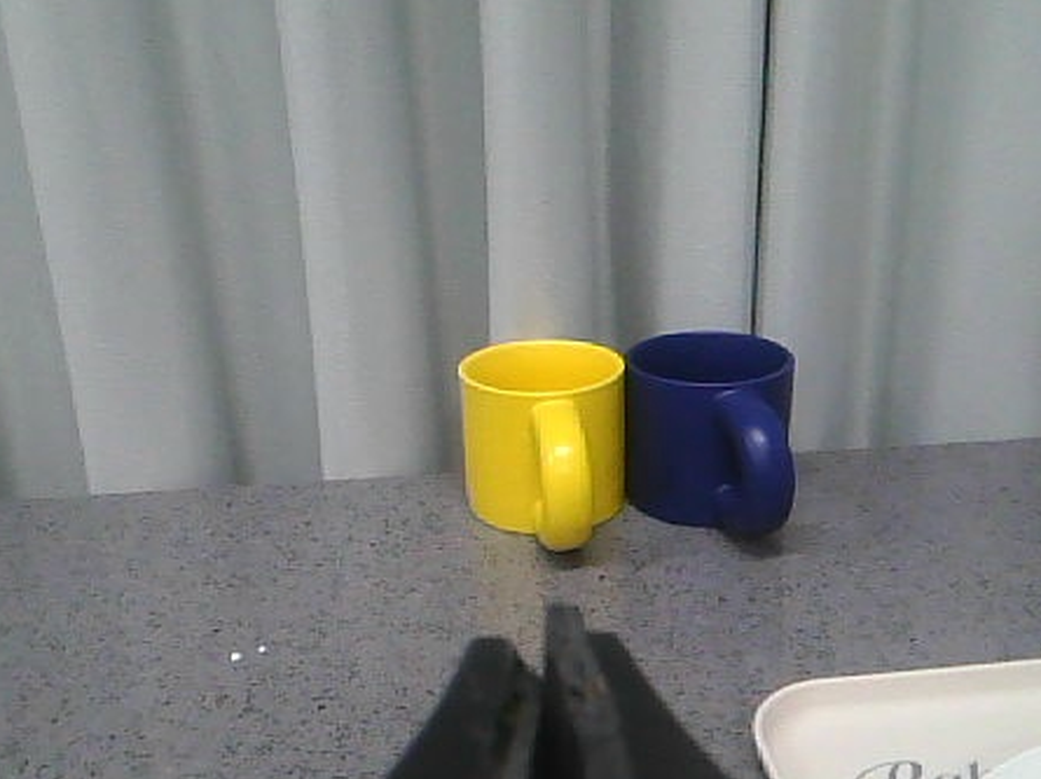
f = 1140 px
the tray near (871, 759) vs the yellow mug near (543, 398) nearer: The tray
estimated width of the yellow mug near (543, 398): 8.3 centimeters
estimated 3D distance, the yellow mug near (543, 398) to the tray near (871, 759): 23.4 centimeters
